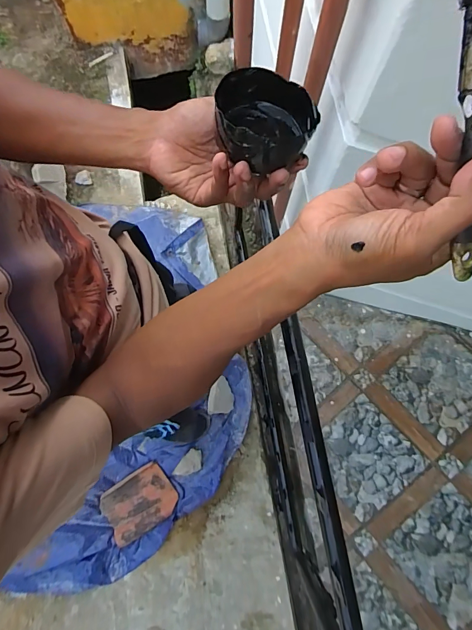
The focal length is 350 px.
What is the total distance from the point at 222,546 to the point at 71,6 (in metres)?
2.329

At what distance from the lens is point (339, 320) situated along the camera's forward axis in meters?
1.371

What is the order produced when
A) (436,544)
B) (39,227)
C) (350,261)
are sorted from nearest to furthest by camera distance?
(350,261) < (39,227) < (436,544)

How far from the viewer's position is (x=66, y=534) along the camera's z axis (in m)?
1.239

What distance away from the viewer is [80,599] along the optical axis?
1.228 meters

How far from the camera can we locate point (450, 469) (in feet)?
3.858

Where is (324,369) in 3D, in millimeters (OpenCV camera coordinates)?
(334, 204, 1327)

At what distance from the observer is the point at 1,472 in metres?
0.226

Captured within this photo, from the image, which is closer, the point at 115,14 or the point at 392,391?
the point at 392,391

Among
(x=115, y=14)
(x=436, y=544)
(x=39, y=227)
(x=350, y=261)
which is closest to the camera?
(x=350, y=261)

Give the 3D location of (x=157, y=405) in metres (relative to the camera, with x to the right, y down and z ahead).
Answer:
(-0.071, 0.082, 0.322)

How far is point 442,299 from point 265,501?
0.922m

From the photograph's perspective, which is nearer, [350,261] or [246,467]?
[350,261]

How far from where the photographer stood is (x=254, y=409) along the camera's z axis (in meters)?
1.344

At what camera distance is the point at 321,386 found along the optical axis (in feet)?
4.304

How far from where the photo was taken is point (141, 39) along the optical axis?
177.4cm

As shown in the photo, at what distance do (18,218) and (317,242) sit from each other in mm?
242

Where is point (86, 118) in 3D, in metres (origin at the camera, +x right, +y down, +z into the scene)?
(-0.138, -0.182, 0.328)

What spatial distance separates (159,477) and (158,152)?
1.196 metres

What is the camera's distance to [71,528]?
125.2 centimetres

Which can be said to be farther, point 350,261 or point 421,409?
point 421,409

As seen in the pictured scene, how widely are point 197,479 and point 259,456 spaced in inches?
9.21

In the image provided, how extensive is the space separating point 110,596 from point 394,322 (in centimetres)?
139.5
